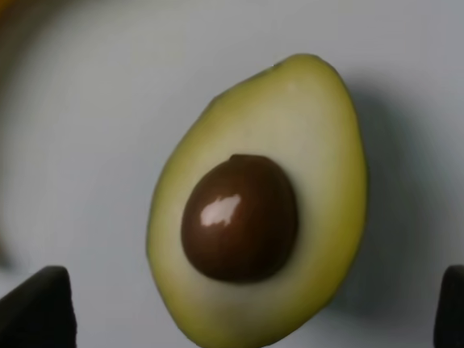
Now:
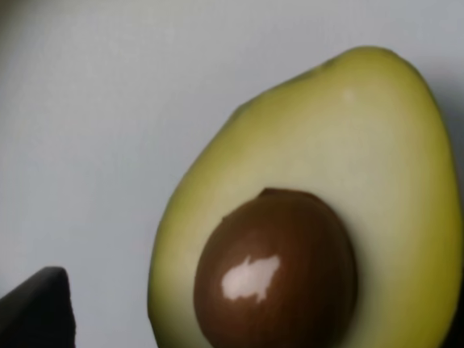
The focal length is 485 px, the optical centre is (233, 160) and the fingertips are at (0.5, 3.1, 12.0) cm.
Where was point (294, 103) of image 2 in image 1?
[253, 94]
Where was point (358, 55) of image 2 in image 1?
[296, 59]
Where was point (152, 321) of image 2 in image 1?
[149, 259]
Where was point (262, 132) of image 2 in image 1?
[230, 115]
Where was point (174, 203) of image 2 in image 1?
[166, 171]
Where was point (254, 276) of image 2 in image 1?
[223, 209]
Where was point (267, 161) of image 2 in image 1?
[234, 136]
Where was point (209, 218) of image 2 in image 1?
[192, 178]
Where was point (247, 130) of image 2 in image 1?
[219, 114]
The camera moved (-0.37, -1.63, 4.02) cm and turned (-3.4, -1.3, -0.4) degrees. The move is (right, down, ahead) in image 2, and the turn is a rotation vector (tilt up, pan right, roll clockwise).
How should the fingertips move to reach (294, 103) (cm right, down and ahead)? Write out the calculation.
In image 1: (253, 94)
Lens distortion: small
Without the rotation = (253, 94) rotated by (3.4, 1.3, 0.4) degrees = (265, 64)
Shift in y = 64 - 103 = -39 px
Pixels from centre = 64 - 160 = -96 px
Depth = (focal length * move down - pixels from centre * move ahead) / shift = (485 * (-1.63) - (-96) * 4.02) / (-39) = (-790.55 - (-385.92)) / (-39) = -404.63 / (-39) = 10.4 cm
Right of the camera = (x - centre x) * depth / focal length = (294 - 233) * 10.4 / 485 = 1.3 cm
Down from the camera = (y - centre y) * depth / focal length = (103 - 160) * 10.4 / 485 = -1.2 cm
Offset = (right, down, depth) - fingertips = (1.3, -1.2, 10.4) - (0.5, 3.1, 12.0) = (0.8, -4.3, -1.6) cm
Is that point where the fingertips would close? no
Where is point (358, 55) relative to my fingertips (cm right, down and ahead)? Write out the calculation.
In image 1: (296, 59)
Lens distortion: small
Without the rotation = (296, 59) rotated by (3.4, 1.3, 0.4) degrees = (309, 29)
Shift in x = 309 - 358 = -49 px
Pixels from centre = 309 - 233 = 76 px
Depth = (focal length * move right - pixels from centre * move ahead) / shift = (485 * (-0.37) - 76 * 4.02) / (-49) = (-179.45 - 305.52) / (-49) = -484.97 / (-49) = 9.9 cm
Right of the camera = (x - centre x) * depth / focal length = (358 - 233) * 9.9 / 485 = 2.6 cm
Down from the camera = (y - centre y) * depth / focal length = (55 - 160) * 9.9 / 485 = -2.1 cm
Offset = (right, down, depth) - fingertips = (2.6, -2.1, 9.9) - (0.5, 3.1, 12.0) = (2.1, -5.2, -2.1) cm
Is that point where the fingertips would close? no
